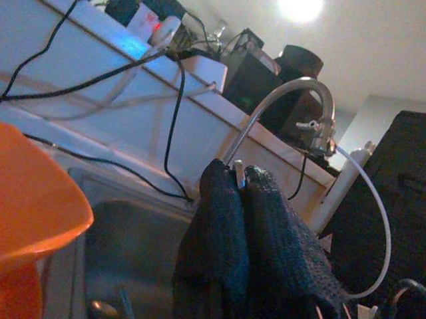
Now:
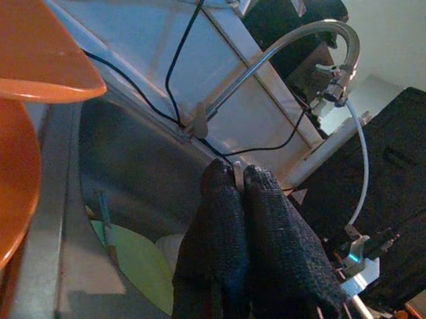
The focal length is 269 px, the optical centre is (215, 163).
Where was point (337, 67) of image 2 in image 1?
[315, 122]
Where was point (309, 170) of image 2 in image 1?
[328, 213]
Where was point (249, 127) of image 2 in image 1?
hidden
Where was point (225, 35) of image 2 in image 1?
[211, 111]
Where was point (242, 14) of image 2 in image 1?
[221, 91]
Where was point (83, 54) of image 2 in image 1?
[75, 183]
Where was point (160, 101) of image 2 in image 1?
[164, 182]
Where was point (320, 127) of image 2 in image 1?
[329, 165]
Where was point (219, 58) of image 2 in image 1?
[211, 130]
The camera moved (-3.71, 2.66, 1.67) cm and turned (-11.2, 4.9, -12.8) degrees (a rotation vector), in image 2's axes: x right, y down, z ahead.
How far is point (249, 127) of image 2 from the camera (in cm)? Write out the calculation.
In image 1: hidden, so can't triangulate
Depth by eye ~ 66.6 cm
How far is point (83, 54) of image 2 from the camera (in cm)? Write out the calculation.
In image 1: (75, 183)
Lens distortion: small
Corrected for the turn = (75, 183) rotated by (11.2, -4.9, 12.8) degrees = (47, 94)
Shift in y = 94 - 54 = 40 px
Pixels from centre = 94 - 163 = -69 px
Depth = (focal length * move down - pixels from centre * move ahead) / shift = (269 * 2.66 - (-69) * 1.67) / 40 = (715.54 - (-115.23)) / 40 = 830.77 / 40 = 20.8 cm
